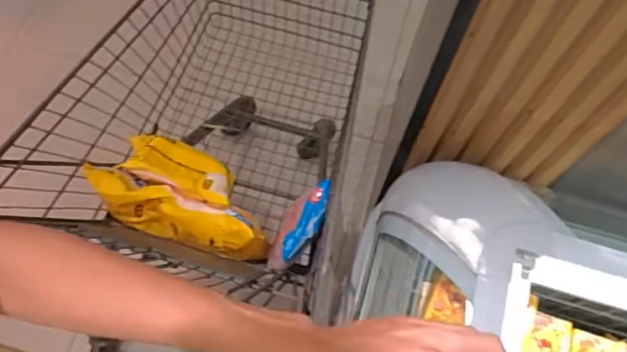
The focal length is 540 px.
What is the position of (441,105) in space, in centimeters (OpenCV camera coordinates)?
(17.2, -9.6, 72.6)

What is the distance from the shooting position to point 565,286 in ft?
2.055

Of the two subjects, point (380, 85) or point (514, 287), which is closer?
point (514, 287)

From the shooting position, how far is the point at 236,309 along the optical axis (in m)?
0.406

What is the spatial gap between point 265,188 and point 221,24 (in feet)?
1.236

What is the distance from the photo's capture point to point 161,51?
1.009 m

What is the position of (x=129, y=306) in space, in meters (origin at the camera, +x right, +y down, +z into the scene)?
(-0.133, 0.094, 0.385)

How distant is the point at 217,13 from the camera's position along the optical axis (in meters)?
1.148

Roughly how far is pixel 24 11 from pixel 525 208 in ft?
6.017

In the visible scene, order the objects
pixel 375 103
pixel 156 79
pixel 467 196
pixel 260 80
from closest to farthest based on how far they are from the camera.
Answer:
pixel 467 196 < pixel 156 79 < pixel 260 80 < pixel 375 103

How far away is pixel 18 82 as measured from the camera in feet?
5.664

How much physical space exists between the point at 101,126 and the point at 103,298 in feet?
1.920

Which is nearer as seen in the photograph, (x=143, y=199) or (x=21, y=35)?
(x=143, y=199)

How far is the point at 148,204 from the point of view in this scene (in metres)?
0.893

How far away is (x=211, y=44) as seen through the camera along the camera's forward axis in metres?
1.172

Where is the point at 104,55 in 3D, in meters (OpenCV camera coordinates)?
(-0.329, -0.190, 0.842)

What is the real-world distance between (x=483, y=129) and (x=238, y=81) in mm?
592

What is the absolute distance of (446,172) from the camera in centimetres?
73.2

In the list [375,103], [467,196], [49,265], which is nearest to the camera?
[49,265]

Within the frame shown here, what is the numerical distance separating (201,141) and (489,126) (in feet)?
2.108

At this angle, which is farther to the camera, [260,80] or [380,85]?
[380,85]

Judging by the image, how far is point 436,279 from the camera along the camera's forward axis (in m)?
0.853

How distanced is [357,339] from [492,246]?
26.5 cm
